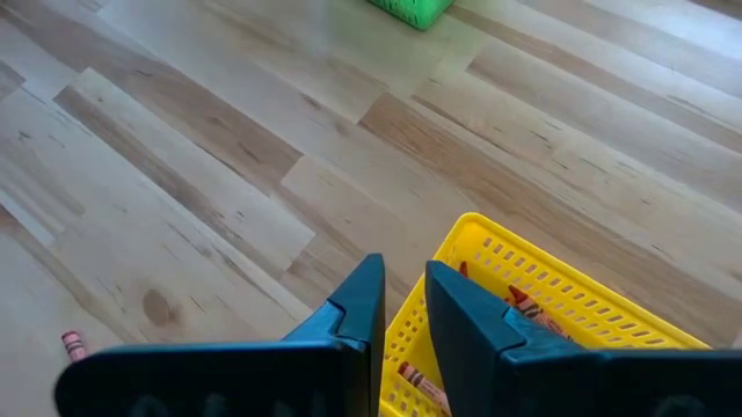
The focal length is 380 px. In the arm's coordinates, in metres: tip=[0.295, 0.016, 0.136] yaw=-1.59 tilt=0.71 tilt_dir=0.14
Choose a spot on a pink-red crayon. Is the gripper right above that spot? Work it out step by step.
Pink-red crayon: at (73, 342)
Where the gripper would land: (424, 311)
Offset right in the image ≈ -0.243 m
Offset up in the image ≈ -0.022 m
Image right, in the arm's axes = (cos(yaw), sin(yaw)) = (cos(-1.59), sin(-1.59)) = (-0.019, -1.000)
Image up, in the arm's axes = (-sin(yaw), cos(yaw)) = (1.000, -0.019)
Move = offset right · image right + offset up · image up = -0.243 · (-0.019, -1.000) + (-0.022) · (1.000, -0.019) = (-0.017, 0.243) m
Goal = tip + move = (0.295, 0.016) + (-0.017, 0.243) = (0.278, 0.259) m
Length of the move = √((-0.017)² + 0.243²) = 0.244 m
Lined up (within 0.02 m)? 0.244 ≥ 0.02, so no
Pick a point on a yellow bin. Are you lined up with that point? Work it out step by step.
Yellow bin: at (601, 319)
Where the gripper would land: (424, 311)
Offset right in the image ≈ 0.098 m
Offset up in the image ≈ -0.007 m
Image right, in the arm's axes = (cos(yaw), sin(yaw)) = (cos(-1.59), sin(-1.59)) = (-0.019, -1.000)
Image up, in the arm's axes = (-sin(yaw), cos(yaw)) = (1.000, -0.019)
Move = offset right · image right + offset up · image up = 0.098 · (-0.019, -1.000) + (-0.007) · (1.000, -0.019) = (-0.009, -0.098) m
Goal = tip + move = (0.295, 0.016) + (-0.009, -0.098) = (0.286, -0.082) m
Length of the move = √((-0.009)² + (-0.098)²) = 0.098 m
Lined up (within 0.02 m)? 0.098 ≥ 0.02, so no
